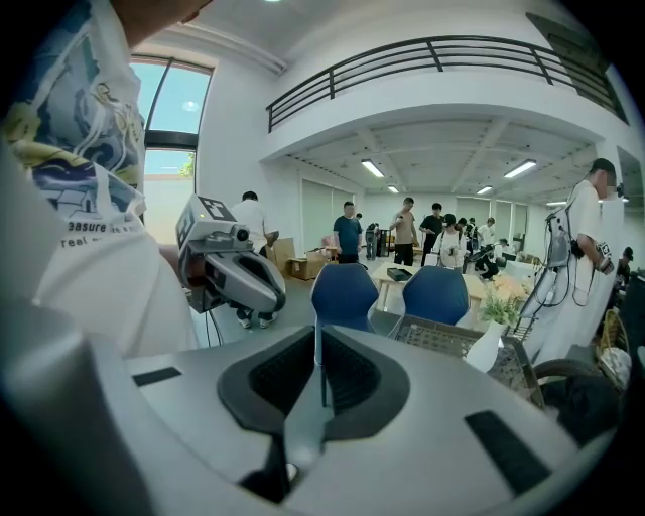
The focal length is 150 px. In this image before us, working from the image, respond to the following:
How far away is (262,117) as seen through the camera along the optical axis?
2.416 metres

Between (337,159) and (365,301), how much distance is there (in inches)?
140.90

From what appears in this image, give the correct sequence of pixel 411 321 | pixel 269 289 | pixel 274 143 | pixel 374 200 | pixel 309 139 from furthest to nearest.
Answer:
1. pixel 374 200
2. pixel 274 143
3. pixel 309 139
4. pixel 411 321
5. pixel 269 289

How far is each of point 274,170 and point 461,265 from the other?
392.6 cm

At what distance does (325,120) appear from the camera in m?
1.694

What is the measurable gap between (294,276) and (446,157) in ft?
14.550

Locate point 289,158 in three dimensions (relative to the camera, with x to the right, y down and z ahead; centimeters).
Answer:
(-77.0, -227.7, 322.8)

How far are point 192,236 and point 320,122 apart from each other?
7.965 feet

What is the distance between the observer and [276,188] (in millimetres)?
3180

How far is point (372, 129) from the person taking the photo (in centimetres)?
200.9

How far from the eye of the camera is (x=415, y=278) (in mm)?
966

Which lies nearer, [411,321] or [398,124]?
[411,321]

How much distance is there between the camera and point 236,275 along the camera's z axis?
0.478 ft

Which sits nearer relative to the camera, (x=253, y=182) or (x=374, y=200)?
(x=253, y=182)

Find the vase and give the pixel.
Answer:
(485, 348)

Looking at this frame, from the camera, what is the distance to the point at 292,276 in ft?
11.371

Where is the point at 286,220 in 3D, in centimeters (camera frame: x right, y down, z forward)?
(-85.2, -82.6, 355.4)

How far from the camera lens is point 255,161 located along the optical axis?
263.7 cm
